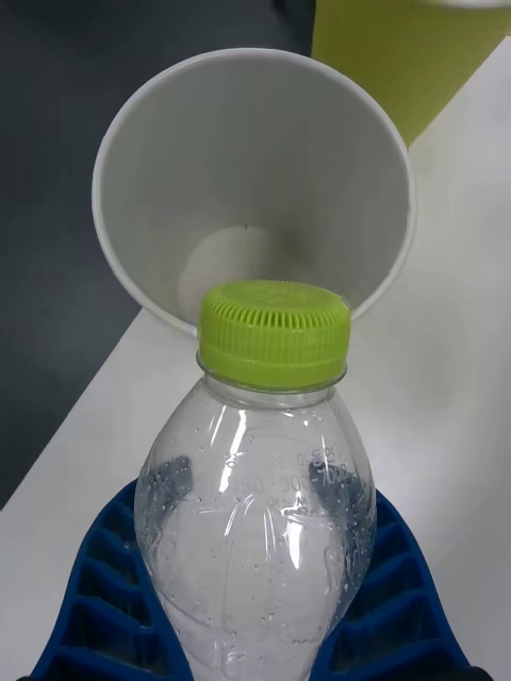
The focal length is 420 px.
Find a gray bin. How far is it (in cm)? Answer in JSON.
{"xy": [257, 180], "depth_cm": 41.9}
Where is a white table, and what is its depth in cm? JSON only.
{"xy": [470, 350], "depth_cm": 49.5}
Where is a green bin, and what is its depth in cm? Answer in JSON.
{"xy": [405, 52], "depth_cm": 34.8}
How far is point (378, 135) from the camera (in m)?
0.288
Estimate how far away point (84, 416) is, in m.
0.461
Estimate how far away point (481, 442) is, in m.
0.477
